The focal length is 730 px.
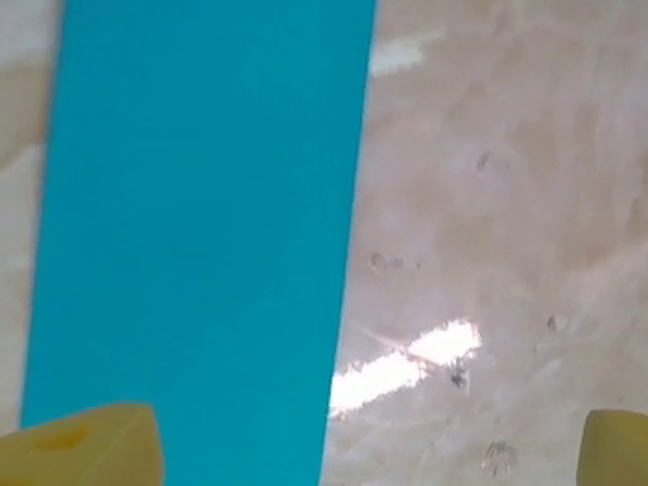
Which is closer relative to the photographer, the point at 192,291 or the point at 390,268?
the point at 192,291

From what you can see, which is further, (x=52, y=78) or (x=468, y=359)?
(x=468, y=359)

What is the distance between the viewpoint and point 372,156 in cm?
24.5

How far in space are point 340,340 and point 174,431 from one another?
0.200ft

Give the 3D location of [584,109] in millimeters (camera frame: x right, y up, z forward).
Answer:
(100, 51, 272)

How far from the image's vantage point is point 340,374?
25.6cm

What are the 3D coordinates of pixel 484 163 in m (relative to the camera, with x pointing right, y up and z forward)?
(0.059, 0.029, 0.261)

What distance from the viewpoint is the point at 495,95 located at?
0.844ft

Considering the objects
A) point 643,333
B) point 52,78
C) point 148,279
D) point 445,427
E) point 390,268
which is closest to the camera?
point 52,78

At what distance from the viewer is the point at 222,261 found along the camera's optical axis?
0.234 metres

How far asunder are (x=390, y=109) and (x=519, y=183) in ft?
0.199

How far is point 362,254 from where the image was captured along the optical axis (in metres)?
0.251

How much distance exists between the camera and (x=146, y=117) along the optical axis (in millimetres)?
217

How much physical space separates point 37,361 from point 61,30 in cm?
9.6

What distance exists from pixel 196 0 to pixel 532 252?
0.153m

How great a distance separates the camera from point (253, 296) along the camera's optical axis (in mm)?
240

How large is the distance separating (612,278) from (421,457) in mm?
104

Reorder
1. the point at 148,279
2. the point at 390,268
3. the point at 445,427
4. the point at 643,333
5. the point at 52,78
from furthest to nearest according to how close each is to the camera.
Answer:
the point at 643,333, the point at 445,427, the point at 390,268, the point at 148,279, the point at 52,78

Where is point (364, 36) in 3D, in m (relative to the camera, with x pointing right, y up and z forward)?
(0.013, 0.068, 0.235)

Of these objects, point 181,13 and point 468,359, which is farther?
point 468,359

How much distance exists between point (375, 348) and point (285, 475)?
0.052 m

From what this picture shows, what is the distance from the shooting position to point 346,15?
0.761 ft

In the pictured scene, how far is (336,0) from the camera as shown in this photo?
0.755 feet
